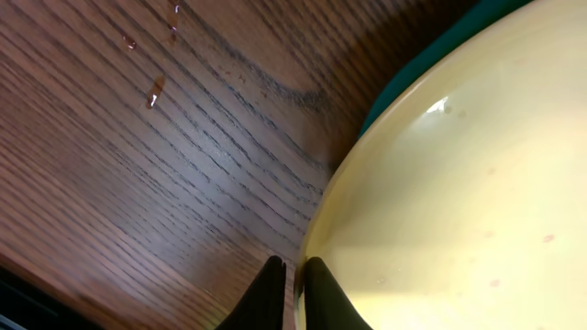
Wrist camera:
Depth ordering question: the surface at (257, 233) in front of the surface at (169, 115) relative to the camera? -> No.
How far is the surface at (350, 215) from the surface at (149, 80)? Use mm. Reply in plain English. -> It comes to 89 mm.
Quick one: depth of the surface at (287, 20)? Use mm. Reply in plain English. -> Around 96 mm.
